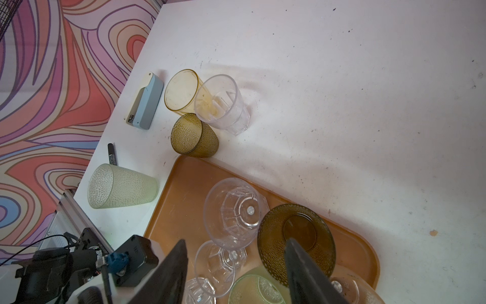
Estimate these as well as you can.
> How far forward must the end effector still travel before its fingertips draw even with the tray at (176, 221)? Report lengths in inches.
Looking down the gripper's axis, the fingertips are behind the tray at (176, 221) by 8 inches.
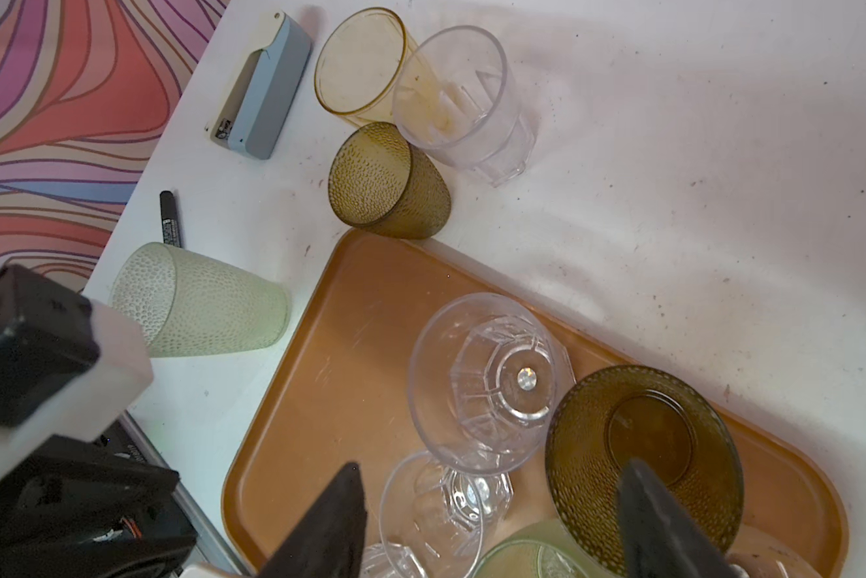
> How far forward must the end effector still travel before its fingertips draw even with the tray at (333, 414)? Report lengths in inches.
Looking down the gripper's axis, the fingertips are behind the tray at (333, 414) by 8 inches.
